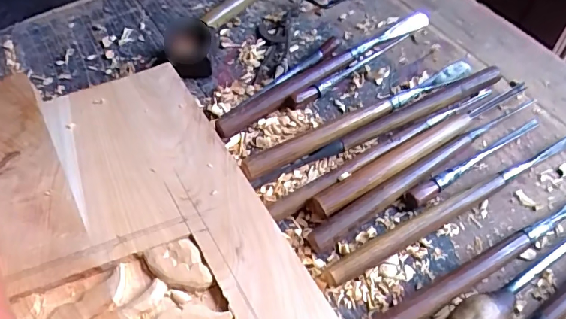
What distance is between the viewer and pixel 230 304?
0.861ft

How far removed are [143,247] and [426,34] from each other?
366mm

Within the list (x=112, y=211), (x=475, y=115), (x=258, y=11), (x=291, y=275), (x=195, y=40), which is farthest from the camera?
(x=258, y=11)

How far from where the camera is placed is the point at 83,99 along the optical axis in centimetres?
36.6

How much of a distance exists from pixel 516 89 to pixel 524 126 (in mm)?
39

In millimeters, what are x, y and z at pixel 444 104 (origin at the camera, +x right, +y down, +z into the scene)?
(148, -50, 414)

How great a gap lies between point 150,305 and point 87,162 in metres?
0.127

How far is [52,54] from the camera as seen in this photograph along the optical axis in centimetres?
49.0

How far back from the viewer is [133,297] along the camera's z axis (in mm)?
270

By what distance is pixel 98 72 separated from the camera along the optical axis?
476 mm

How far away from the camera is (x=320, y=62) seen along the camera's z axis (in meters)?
0.458

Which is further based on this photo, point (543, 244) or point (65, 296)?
point (543, 244)

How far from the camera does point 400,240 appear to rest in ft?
1.080

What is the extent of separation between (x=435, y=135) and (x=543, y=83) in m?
0.137

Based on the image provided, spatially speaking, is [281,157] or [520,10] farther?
[520,10]

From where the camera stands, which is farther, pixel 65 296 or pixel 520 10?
pixel 520 10

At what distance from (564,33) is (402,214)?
0.810 metres

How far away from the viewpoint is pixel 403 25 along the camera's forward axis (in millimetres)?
487

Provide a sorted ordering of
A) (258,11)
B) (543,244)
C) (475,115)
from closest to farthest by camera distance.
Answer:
1. (543,244)
2. (475,115)
3. (258,11)

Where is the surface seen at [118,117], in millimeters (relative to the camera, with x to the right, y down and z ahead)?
(-130, -33, 357)

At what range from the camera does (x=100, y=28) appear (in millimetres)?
518

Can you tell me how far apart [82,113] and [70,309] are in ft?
0.523

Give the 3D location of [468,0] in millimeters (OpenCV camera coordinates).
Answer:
(217, -186, 529)
